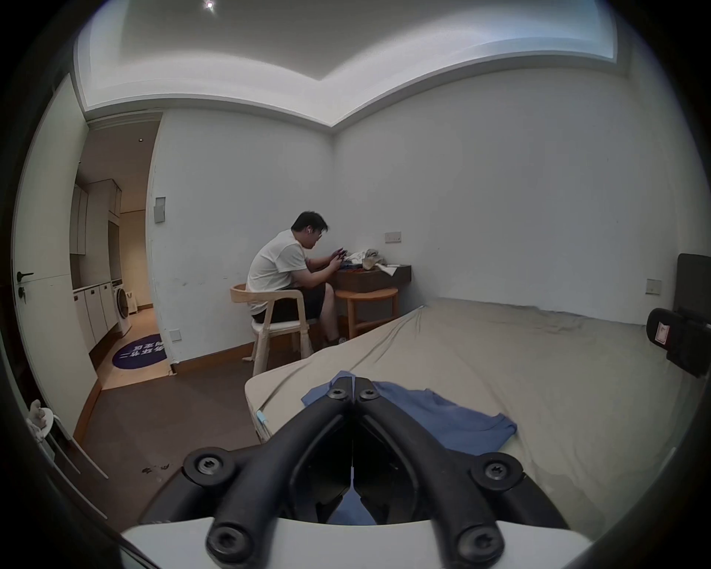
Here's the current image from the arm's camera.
Operator: What's the camera's distance to the surface at 356,270, in feet?
Robot: 4.9 feet
Operator: Say the depth of the surface at 240,385. I need it in feet.
Robot: 4.2 feet
Operator: how much farther is the surface at 349,242 compared to the surface at 464,176
I need it in feet.
Robot: 3.2 feet
Operator: Estimate the camera's range to the surface at 353,109. I need it in feet.
Robot: 5.6 feet
